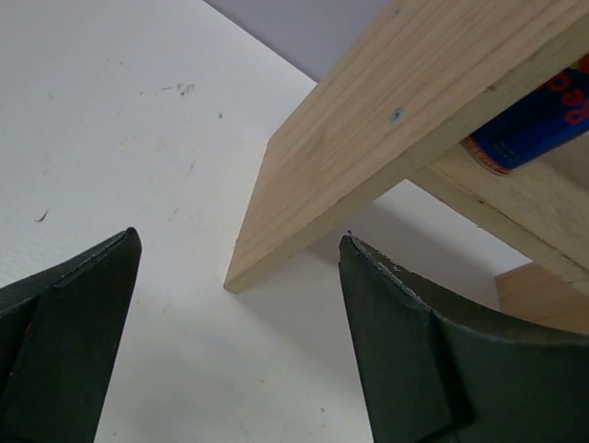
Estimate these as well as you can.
Measured along the approach axis, the fingertips are short of the can by 8.2cm.
